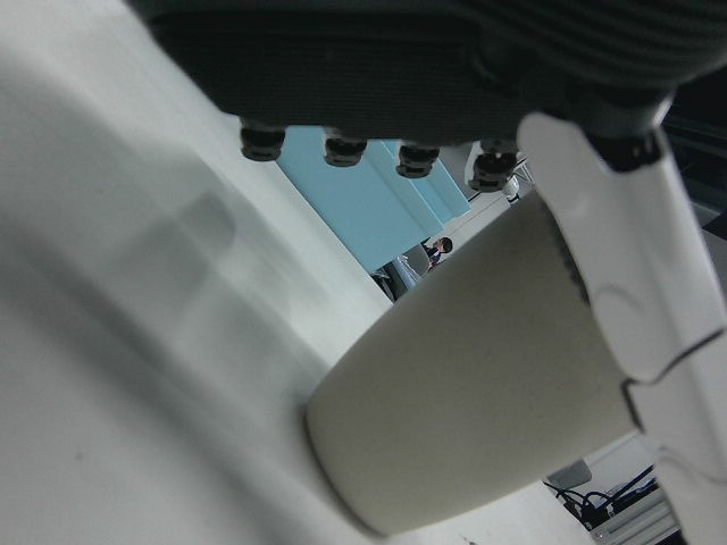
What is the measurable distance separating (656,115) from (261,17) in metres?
0.055

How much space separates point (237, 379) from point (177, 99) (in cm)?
21.4

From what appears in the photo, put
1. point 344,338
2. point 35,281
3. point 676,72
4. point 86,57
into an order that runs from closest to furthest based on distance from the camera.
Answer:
point 676,72
point 35,281
point 86,57
point 344,338

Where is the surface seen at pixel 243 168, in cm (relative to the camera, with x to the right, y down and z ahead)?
(-7.8, -6.5, 33.5)

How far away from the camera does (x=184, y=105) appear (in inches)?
12.19

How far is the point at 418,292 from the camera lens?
0.523ft

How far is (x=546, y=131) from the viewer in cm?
7.7

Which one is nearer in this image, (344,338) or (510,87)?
(510,87)

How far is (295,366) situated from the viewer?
19.6 centimetres

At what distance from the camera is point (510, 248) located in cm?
13.8

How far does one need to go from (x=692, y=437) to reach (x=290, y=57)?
8.3cm

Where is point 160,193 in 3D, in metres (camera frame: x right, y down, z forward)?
(-0.074, -0.028, 0.190)

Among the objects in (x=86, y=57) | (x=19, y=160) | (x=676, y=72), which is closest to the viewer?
(x=676, y=72)

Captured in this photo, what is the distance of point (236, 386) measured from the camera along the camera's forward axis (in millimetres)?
147

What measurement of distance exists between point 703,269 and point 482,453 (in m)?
0.082

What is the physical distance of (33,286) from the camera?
0.338 ft

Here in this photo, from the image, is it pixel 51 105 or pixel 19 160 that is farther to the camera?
pixel 51 105

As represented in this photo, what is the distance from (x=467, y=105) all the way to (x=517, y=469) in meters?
0.100

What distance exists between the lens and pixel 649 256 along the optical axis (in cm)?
7.4

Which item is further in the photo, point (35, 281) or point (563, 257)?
point (563, 257)

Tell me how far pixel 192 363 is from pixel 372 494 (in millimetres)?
63

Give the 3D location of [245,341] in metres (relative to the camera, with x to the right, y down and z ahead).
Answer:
(-0.039, 0.023, 0.172)

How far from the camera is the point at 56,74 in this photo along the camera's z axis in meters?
0.178
